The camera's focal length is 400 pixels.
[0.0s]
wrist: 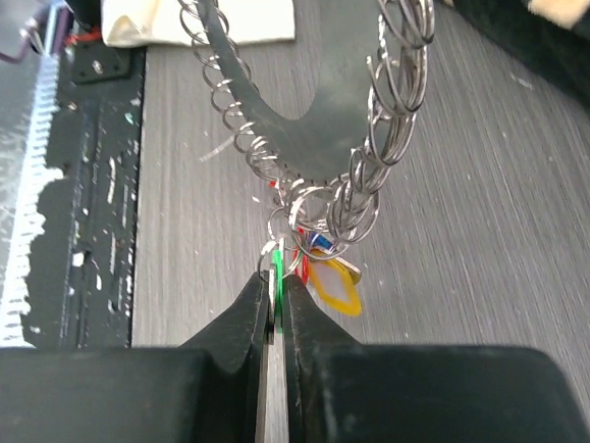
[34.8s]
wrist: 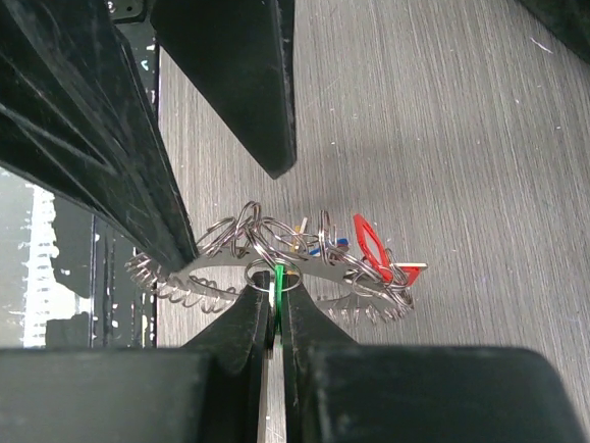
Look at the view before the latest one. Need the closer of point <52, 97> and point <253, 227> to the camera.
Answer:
point <253, 227>
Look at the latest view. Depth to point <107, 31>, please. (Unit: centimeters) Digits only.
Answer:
7.9
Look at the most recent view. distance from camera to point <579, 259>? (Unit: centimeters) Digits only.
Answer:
34.1
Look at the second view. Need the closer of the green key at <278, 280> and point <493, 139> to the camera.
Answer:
green key at <278, 280>
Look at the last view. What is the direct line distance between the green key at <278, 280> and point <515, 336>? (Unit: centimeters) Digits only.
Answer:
28.9
